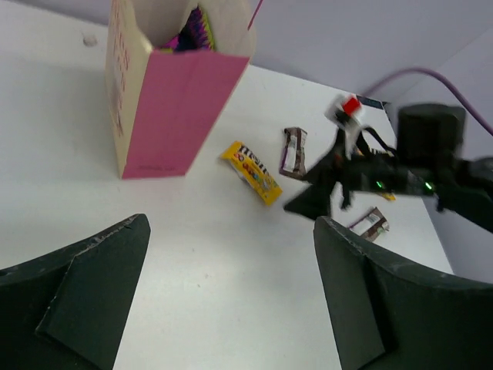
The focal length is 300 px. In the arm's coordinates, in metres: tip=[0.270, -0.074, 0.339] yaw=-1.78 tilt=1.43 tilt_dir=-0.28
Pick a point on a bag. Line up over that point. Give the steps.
Bag: at (168, 98)
Going straight down, the gripper lands at: (126, 310)
Gap right in the image ≈ -0.023 m (measured in the arm's xy plane; from this camera angle, the point appears right of the landing spot)
Gap up in the image ≈ 0.194 m
Image right, in the arm's axes = (cos(yaw), sin(yaw)) = (cos(-1.78), sin(-1.78)) = (-0.208, -0.978)
Image up, in the arm's axes = (-sin(yaw), cos(yaw)) = (0.978, -0.208)
Move = gap right × image right + gap up × image up = -0.023 × (-0.208, -0.978) + 0.194 × (0.978, -0.208) = (0.195, -0.018) m
New position = tip + move = (0.270, -0.074) + (0.195, -0.018) = (0.465, -0.092) m
Distance to move = √(0.195² + (-0.018)²) = 0.196 m
Lined up already (within 0.02 m)? 0.196 ≥ 0.02, so no
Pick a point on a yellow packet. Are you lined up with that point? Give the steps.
Yellow packet: at (249, 167)
Going straight down, the gripper lands at: (126, 310)
Gap right in the image ≈ 0.168 m
Gap up in the image ≈ 0.262 m
Image right, in the arm's axes = (cos(yaw), sin(yaw)) = (cos(-1.78), sin(-1.78)) = (-0.208, -0.978)
Image up, in the arm's axes = (-sin(yaw), cos(yaw)) = (0.978, -0.208)
Move = gap right × image right + gap up × image up = 0.168 × (-0.208, -0.978) + 0.262 × (0.978, -0.208) = (0.221, -0.219) m
New position = tip + move = (0.270, -0.074) + (0.221, -0.219) = (0.491, -0.293) m
Distance to move = √(0.221² + (-0.219)²) = 0.311 m
Lined up (within 0.02 m)? 0.311 ≥ 0.02, so no
